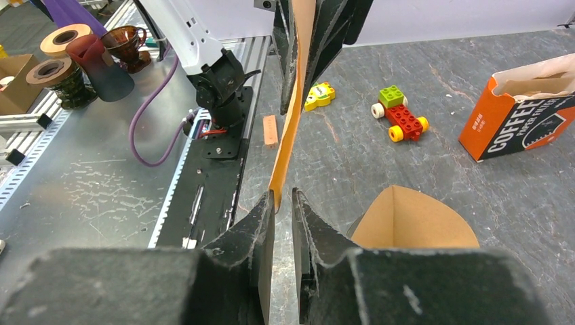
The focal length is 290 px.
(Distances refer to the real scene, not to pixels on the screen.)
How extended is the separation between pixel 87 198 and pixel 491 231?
2.199 ft

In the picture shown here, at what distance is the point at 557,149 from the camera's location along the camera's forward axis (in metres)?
0.457

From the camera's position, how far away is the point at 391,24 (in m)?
0.717

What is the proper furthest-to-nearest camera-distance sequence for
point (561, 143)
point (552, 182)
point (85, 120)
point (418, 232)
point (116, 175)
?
point (85, 120) > point (116, 175) > point (561, 143) > point (552, 182) > point (418, 232)

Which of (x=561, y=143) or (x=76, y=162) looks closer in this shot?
(x=561, y=143)

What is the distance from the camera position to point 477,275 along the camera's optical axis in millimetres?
32

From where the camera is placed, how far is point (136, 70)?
2.538ft

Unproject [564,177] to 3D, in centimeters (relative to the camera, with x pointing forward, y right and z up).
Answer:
(42.9, 41.1, -2.0)

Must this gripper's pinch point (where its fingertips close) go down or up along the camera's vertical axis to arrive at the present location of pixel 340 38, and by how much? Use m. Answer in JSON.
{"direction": "up", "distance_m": 0.105}

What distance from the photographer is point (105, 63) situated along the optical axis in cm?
66.1

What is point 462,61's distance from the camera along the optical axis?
610mm

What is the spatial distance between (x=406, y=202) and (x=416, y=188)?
8.33 inches

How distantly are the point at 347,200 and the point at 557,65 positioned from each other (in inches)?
13.31

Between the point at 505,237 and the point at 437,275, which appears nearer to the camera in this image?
the point at 437,275

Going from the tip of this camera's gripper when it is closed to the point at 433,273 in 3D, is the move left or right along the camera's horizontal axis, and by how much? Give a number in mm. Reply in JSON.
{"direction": "right", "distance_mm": 18}

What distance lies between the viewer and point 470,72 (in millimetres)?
587

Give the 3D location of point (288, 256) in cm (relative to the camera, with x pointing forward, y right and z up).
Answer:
(42.4, 0.3, -13.5)

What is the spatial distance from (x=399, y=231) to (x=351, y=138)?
0.276 metres

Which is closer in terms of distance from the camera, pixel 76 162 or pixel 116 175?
pixel 116 175

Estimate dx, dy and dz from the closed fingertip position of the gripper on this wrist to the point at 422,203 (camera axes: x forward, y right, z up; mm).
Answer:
(106, 121, -18)

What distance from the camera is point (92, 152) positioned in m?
0.616

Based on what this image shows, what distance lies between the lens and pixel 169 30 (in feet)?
1.402

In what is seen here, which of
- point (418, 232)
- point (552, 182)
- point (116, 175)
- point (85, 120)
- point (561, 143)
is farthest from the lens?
point (85, 120)

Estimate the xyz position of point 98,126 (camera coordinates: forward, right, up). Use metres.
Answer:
(0.664, -0.428, 0.085)

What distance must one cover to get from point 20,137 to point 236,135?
0.543 metres

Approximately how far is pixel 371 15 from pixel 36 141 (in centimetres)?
83.8

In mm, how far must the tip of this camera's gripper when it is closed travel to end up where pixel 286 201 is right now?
332
